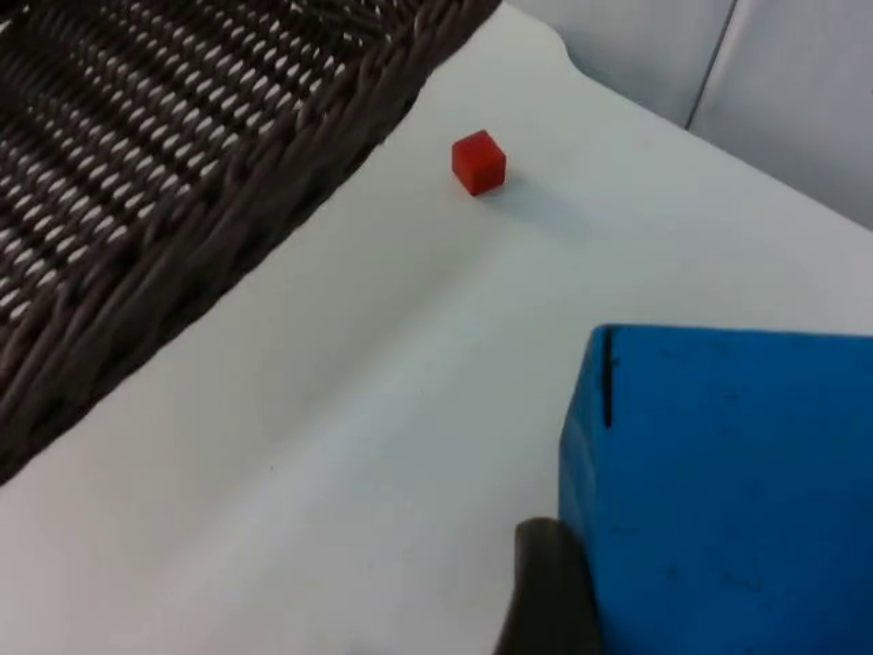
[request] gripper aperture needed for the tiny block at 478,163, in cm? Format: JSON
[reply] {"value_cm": 4.0}
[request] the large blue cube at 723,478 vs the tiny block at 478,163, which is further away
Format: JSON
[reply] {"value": "tiny block"}
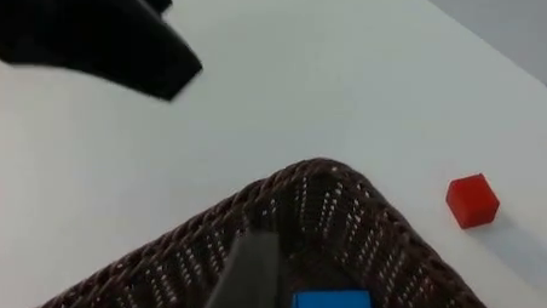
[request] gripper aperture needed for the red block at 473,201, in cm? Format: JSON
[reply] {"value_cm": 3.9}
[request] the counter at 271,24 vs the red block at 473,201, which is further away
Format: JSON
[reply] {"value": "counter"}
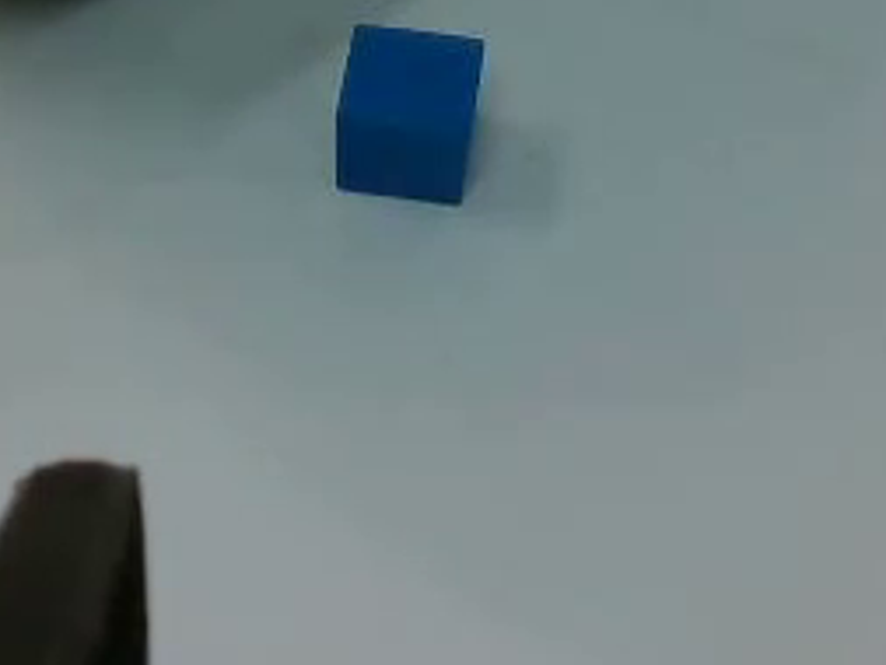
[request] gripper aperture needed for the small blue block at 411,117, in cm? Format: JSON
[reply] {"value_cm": 3.0}
